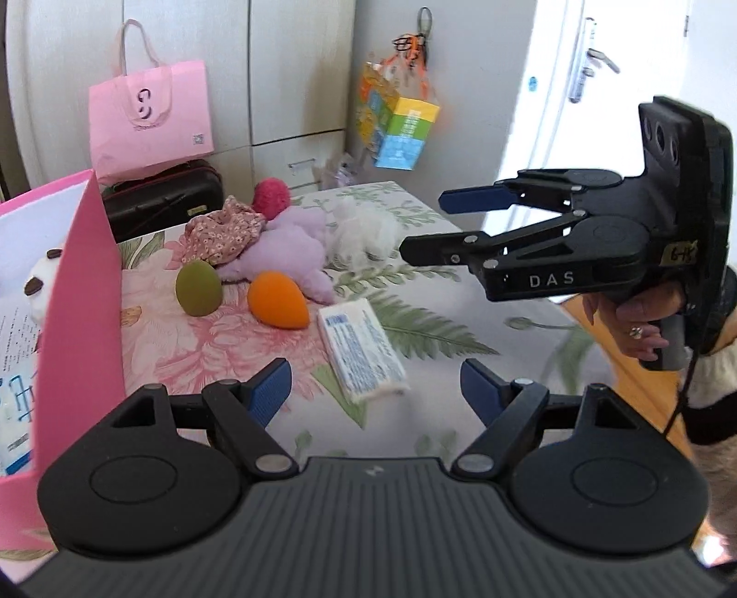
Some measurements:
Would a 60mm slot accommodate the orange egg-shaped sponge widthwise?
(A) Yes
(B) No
(A)
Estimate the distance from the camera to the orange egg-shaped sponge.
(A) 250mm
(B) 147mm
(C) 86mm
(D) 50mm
(A)
